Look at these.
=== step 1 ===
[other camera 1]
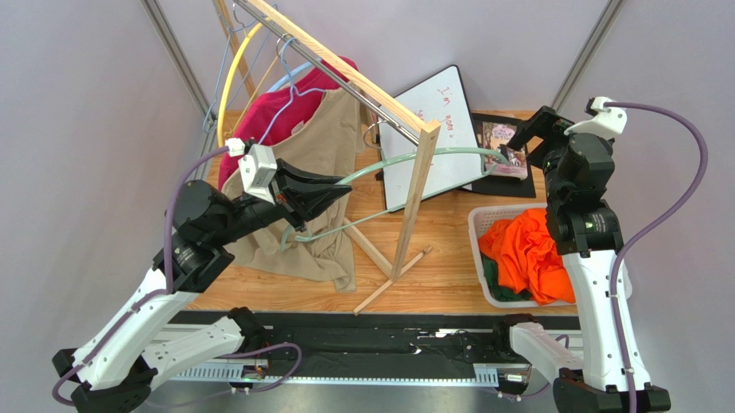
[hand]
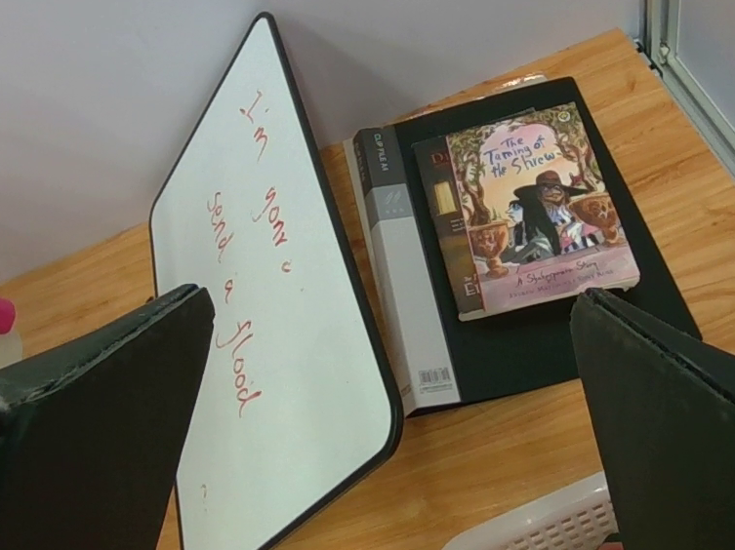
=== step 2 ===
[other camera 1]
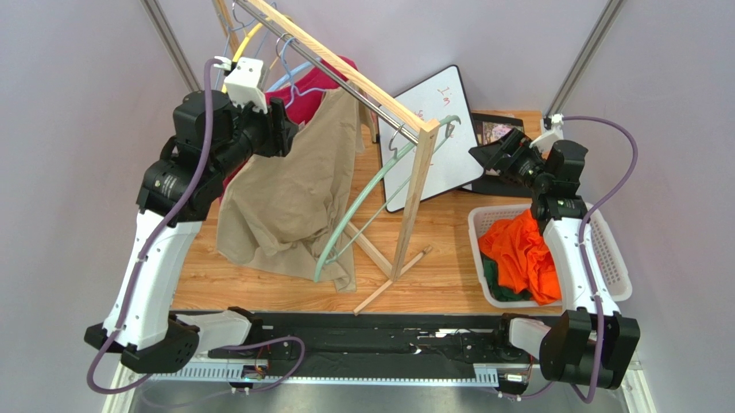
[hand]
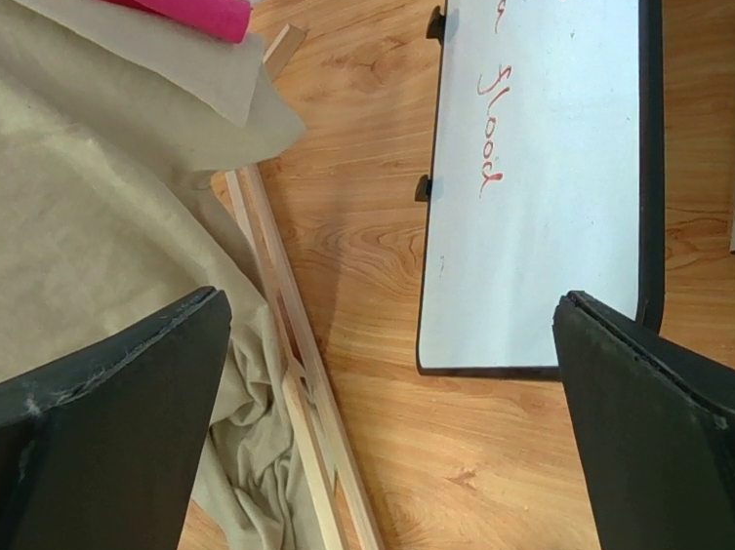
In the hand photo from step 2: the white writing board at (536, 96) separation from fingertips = 16.9 centimeters
